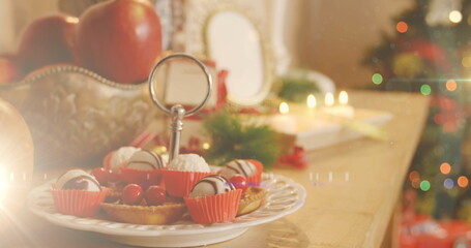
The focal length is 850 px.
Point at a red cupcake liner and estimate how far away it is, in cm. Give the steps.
Location: (214, 207)
Edges: (188, 212), (238, 203)
Apparent span = sqrt((238 - 188)^2 + (212 - 203)^2) = 51 px
True span ≈ 3.8 cm
Depth = focal length * true span / apparent span = 850 * 3.8 / 51 = 63.3 cm
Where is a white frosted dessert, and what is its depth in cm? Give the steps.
Location: (211, 186)
Edges: (192, 190), (231, 183)
Apparent span = sqrt((231 - 192)^2 + (190 - 183)^2) = 40 px
True span ≈ 3.1 cm
Depth = focal length * true span / apparent span = 850 * 3.1 / 40 = 65.9 cm
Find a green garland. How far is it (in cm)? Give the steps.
Location: (240, 141)
Edges: (206, 131), (280, 150)
Apparent span = sqrt((280 - 206)^2 + (150 - 131)^2) = 76 px
True span ≈ 7.9 cm
Depth = focal length * true span / apparent span = 850 * 7.9 / 76 = 88.4 cm
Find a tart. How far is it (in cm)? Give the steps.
Location: (146, 213)
Edges: (101, 208), (184, 213)
Apparent span = sqrt((184 - 101)^2 + (213 - 208)^2) = 83 px
True span ≈ 6.3 cm
Depth = focal length * true span / apparent span = 850 * 6.3 / 83 = 64.5 cm
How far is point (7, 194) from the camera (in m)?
0.76
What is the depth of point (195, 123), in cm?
97.3
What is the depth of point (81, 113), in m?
0.83
